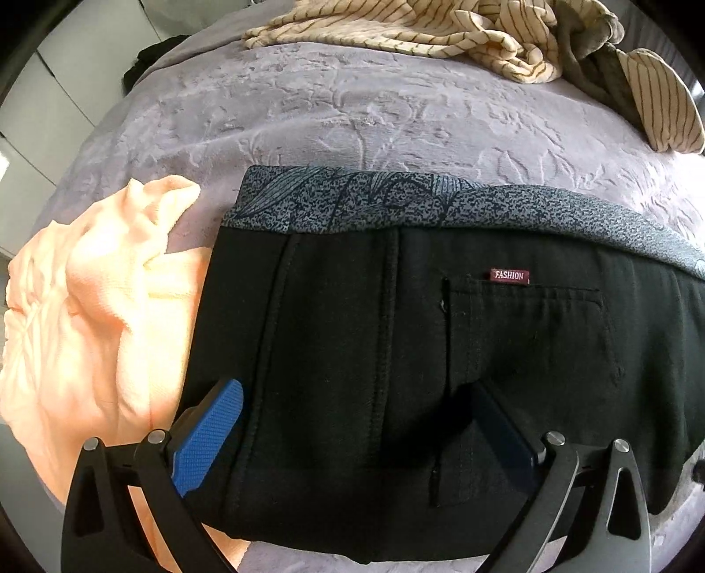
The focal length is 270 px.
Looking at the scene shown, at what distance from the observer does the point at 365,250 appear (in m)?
0.114

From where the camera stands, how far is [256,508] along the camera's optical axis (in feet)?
0.276

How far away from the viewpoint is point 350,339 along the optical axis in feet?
0.337

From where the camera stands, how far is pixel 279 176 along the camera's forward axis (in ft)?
0.441

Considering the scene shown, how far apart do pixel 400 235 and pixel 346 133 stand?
0.087m

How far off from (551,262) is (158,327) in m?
0.192

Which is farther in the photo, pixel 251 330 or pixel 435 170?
pixel 435 170

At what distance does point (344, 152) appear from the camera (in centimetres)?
14.2

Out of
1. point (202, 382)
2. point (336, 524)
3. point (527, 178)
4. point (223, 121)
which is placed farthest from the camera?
point (223, 121)

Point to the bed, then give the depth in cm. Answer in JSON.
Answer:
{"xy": [352, 110], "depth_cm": 15.4}

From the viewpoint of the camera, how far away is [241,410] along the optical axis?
0.099 meters

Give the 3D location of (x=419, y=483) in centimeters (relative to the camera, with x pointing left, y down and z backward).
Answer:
(-2.5, 7.1, -8.6)

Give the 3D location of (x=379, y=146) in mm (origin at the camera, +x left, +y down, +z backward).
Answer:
(-15, -90, -141)

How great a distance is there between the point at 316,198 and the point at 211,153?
113 mm

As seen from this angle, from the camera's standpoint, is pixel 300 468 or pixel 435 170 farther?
pixel 435 170

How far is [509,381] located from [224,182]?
0.630 ft

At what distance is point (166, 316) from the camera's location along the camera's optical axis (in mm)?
110

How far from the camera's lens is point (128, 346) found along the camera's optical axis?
8.7 cm
